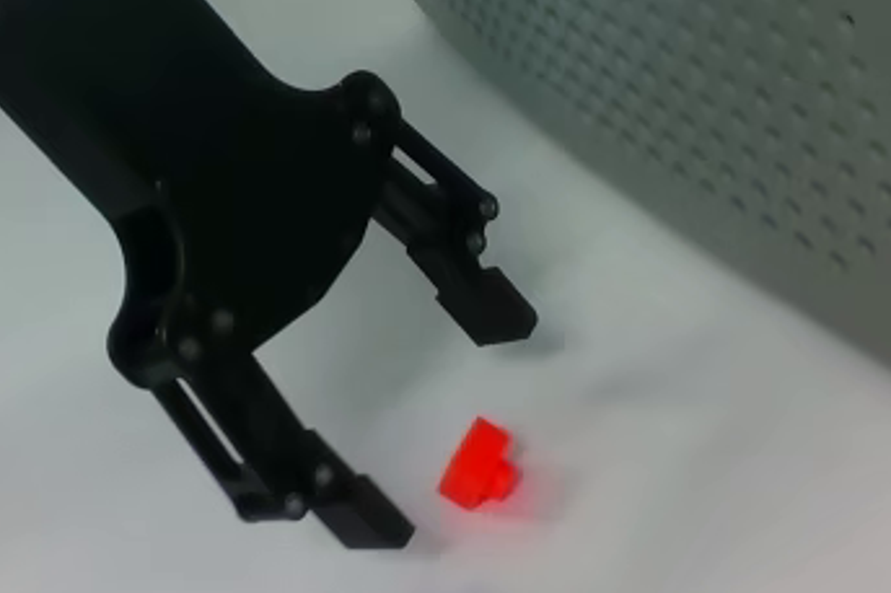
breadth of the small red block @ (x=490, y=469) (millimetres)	15
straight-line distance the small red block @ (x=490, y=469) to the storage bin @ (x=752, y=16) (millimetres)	125
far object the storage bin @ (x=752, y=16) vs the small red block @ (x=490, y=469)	small red block
